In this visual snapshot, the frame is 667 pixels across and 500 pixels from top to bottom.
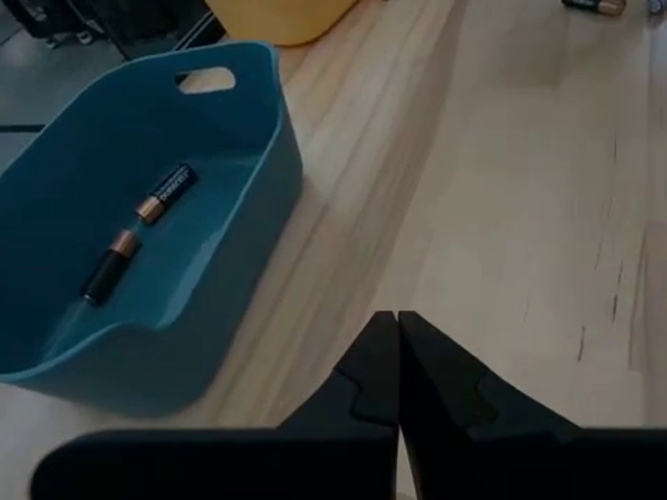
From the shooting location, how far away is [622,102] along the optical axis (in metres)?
0.246

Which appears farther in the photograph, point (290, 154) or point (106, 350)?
point (290, 154)

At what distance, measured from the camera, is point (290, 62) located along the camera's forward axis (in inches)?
15.90

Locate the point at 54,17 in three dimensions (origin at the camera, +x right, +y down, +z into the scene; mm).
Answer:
(-2014, -1679, 3363)

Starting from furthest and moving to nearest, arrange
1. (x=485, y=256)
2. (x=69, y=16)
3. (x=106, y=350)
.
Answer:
(x=69, y=16)
(x=485, y=256)
(x=106, y=350)

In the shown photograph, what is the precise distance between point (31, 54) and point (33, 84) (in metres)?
0.640

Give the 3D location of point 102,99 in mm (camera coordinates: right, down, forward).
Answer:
(-146, -95, 295)

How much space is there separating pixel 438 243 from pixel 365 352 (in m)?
0.157

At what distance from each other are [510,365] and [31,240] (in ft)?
0.855

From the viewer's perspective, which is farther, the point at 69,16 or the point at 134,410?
the point at 69,16

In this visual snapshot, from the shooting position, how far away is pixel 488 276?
20.7cm

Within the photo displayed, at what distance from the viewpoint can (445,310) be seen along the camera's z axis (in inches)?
8.05

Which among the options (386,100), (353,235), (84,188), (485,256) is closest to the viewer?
(485,256)

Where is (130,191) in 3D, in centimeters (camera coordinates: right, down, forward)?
(-13.7, -4.0, 31.4)

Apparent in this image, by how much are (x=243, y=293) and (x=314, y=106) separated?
0.174m

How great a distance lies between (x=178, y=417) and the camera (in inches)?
8.50

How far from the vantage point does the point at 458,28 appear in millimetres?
349

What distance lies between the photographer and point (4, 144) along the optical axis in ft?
8.813

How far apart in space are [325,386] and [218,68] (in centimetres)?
27.3

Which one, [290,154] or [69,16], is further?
[69,16]

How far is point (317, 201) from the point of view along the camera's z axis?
0.915ft

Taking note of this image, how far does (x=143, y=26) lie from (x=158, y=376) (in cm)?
290.0

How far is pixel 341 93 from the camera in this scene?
0.346 metres
